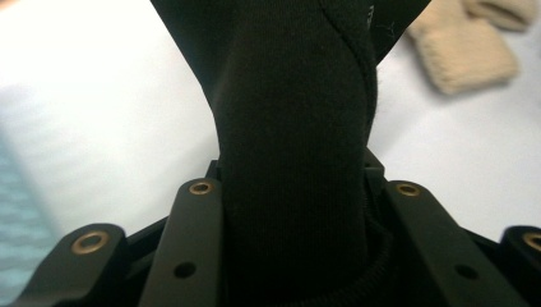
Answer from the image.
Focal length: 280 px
Which one is less deep in the scene, the black glove at [294, 128] or the spot at [120, 28]?
(1) the black glove at [294, 128]
(2) the spot at [120, 28]
Answer: 1
What is the distance between the camera and the spot at [331, 35]?
(1) 6.4 cm
(2) 13.9 cm
Answer: 1
Which one is closer up, the spot at [70, 187] or the spot at [87, 39]?
(1) the spot at [87, 39]
(2) the spot at [70, 187]
Answer: 2
Report the depth value at the spot at [37, 79].
(1) 22.8 cm
(2) 41.1 cm
(3) 12.6 cm
(4) 74.2 cm
Answer: 1
What is the Euclidean distance between the black glove at [294, 128] and the spot at [87, 39]?
(1) 26.6 cm
(2) 45.0 cm
Answer: 1
How far away does the spot at [467, 99] sit from the point where this was shot?
(1) 11.0 cm
(2) 22.6 cm
Answer: 2
